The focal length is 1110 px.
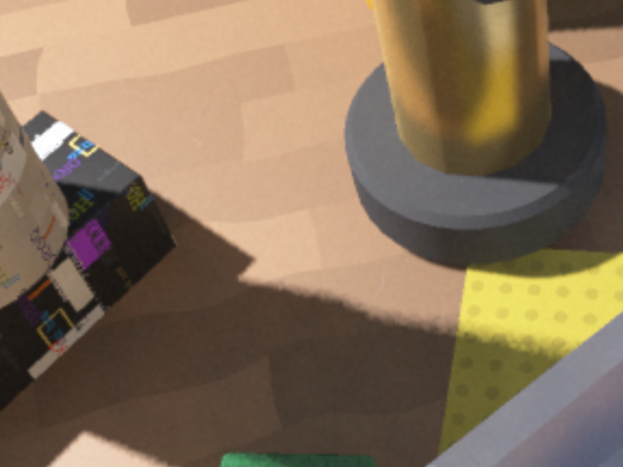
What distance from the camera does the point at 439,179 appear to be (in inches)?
18.63

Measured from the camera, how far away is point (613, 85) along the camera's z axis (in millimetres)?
532

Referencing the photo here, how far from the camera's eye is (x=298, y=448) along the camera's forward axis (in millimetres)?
457

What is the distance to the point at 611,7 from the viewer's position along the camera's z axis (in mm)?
562
